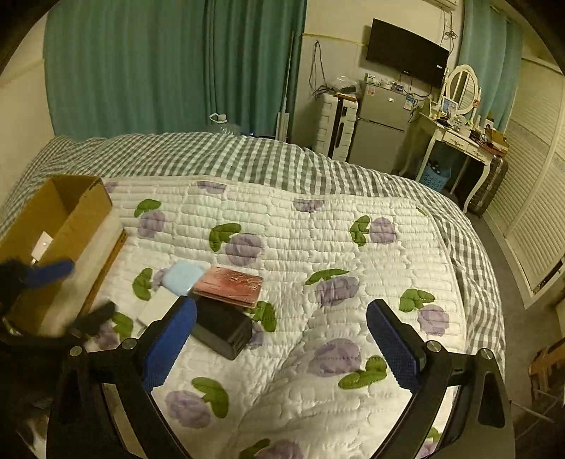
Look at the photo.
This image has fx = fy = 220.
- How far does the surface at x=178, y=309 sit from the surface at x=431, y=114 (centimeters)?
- 202 cm
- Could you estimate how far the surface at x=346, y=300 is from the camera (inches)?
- 9 in
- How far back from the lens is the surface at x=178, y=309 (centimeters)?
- 9 cm
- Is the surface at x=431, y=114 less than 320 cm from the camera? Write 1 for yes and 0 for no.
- 1
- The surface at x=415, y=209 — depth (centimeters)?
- 30 cm
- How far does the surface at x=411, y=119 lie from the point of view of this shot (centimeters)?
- 145 cm
